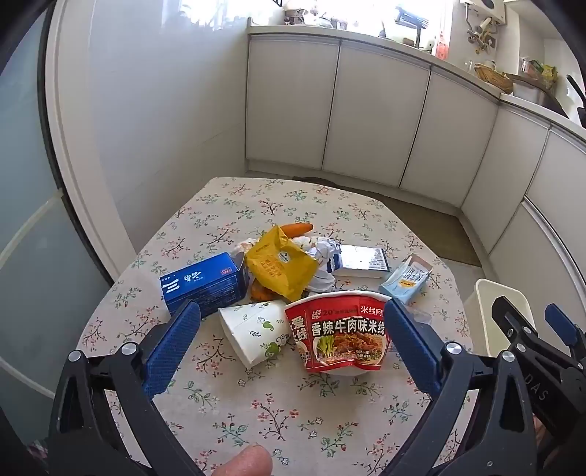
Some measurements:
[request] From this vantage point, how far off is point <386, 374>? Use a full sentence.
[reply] The distance between the lens and point <386, 374> is 24.0 centimeters.
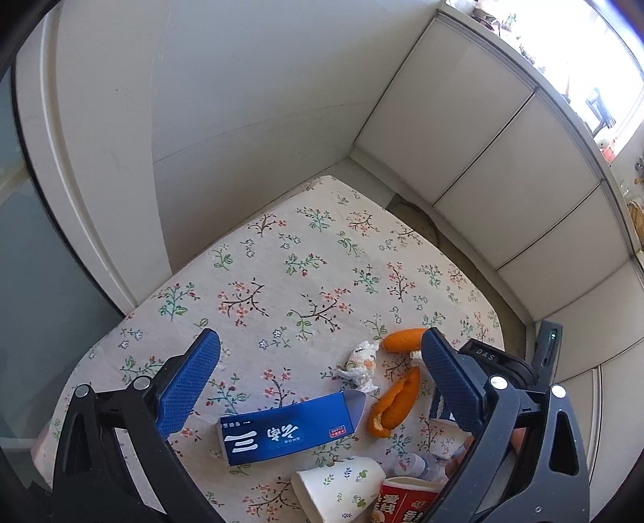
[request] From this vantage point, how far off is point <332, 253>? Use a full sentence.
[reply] The distance between the lens and point <332, 253> is 32.7 centimeters.
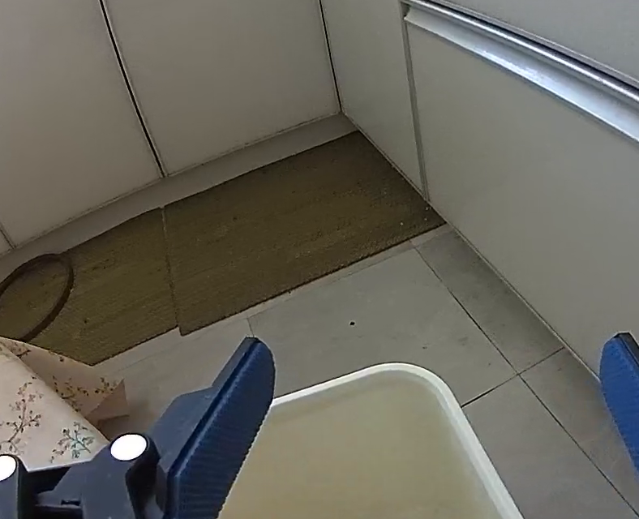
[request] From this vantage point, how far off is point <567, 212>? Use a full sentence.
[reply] The distance between the lens and point <567, 212> is 40.1 centimeters.
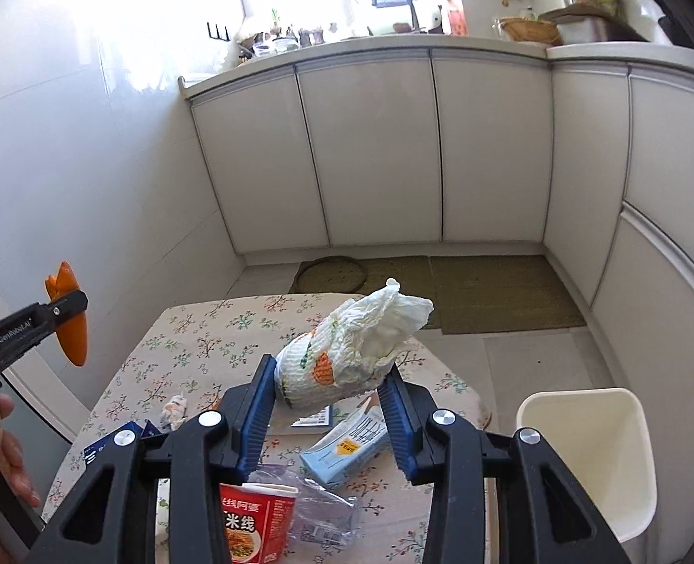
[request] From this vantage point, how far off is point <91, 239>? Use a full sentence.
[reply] The distance between the lens and point <91, 239> is 49.2 centimeters.
